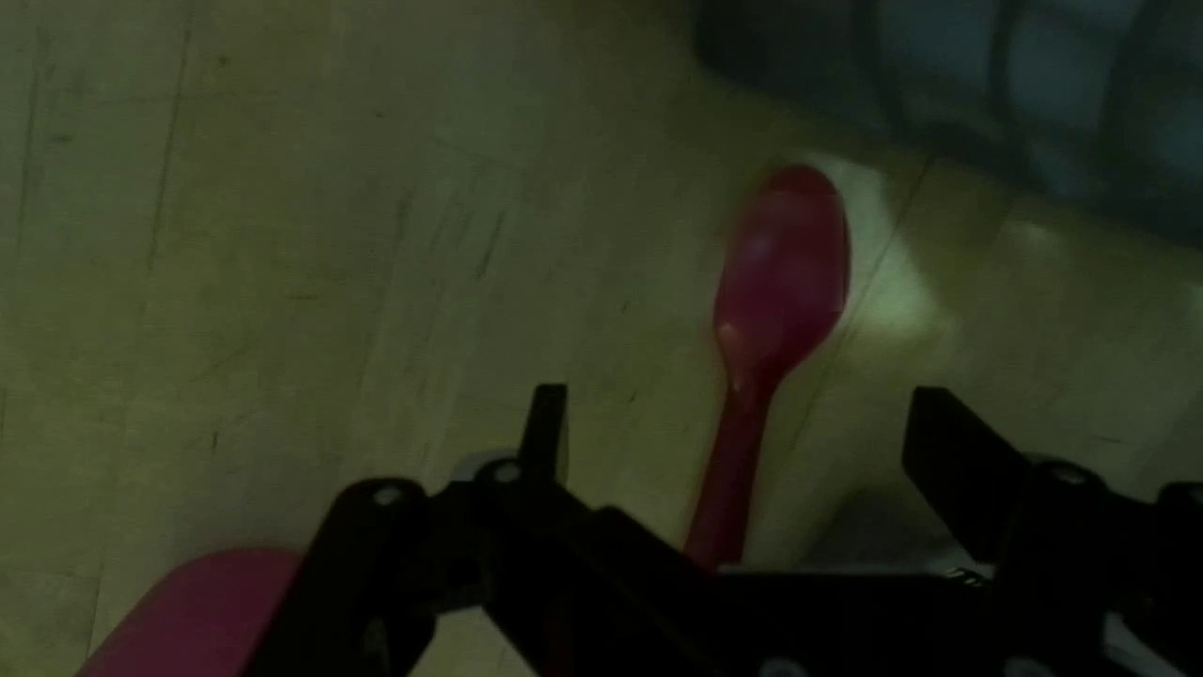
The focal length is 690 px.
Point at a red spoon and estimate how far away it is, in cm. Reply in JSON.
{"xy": [783, 288], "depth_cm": 16.3}
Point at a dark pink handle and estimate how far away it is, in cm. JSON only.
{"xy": [725, 501], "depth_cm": 19.4}
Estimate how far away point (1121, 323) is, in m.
0.196
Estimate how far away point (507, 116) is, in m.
0.146
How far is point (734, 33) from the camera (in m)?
0.130
